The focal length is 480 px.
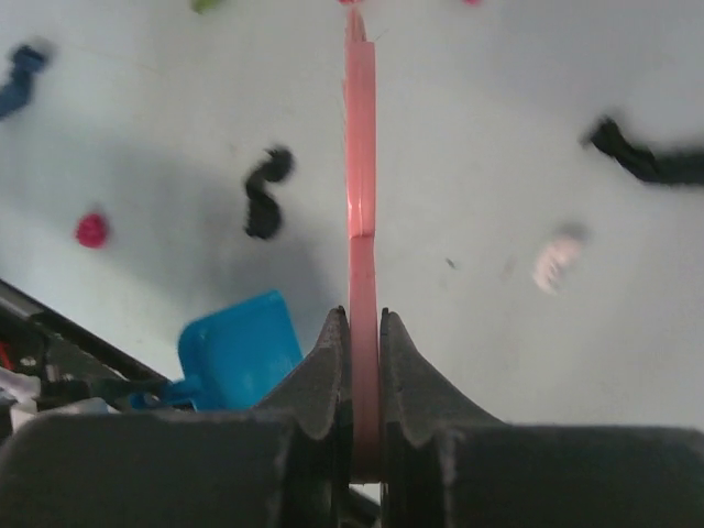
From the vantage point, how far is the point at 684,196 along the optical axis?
13.20 inches

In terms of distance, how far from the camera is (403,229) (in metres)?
0.417

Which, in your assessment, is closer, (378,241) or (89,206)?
(378,241)

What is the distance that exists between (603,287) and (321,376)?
34.0 centimetres

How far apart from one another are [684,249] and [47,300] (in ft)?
2.196

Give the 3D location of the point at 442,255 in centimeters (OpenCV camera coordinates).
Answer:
(7.9, -0.7, 40.7)

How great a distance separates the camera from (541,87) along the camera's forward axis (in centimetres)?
36.0

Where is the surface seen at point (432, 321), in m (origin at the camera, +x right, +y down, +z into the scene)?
(0.072, 0.051, 0.420)

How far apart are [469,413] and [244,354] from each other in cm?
39.1

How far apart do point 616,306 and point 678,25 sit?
0.680 feet

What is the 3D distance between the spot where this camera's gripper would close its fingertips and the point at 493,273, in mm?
270

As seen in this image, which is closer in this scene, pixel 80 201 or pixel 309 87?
pixel 309 87

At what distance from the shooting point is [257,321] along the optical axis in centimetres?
45.3

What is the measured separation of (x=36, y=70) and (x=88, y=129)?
88 mm

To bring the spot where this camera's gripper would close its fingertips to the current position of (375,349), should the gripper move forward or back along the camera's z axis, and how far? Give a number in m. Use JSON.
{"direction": "back", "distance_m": 0.040}

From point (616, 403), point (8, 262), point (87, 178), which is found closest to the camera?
point (616, 403)

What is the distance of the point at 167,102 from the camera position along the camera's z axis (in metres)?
0.485

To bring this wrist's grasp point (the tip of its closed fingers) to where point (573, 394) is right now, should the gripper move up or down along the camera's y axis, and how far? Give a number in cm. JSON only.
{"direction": "down", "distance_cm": 9.2}

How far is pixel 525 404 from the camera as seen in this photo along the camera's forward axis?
0.400m

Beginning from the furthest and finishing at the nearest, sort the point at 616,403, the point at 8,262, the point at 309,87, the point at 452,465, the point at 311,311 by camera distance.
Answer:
the point at 8,262 → the point at 311,311 → the point at 309,87 → the point at 616,403 → the point at 452,465

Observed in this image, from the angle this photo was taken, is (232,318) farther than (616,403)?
Yes

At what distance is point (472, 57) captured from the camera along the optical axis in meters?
0.375

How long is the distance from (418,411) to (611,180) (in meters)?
0.345

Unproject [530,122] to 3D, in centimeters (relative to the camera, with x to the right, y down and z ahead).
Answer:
(14.1, -11.1, 36.6)

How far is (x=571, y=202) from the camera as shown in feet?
1.194

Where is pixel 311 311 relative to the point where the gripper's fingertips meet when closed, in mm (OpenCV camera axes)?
(-44, 29, 312)

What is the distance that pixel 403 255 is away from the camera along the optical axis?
42.0cm
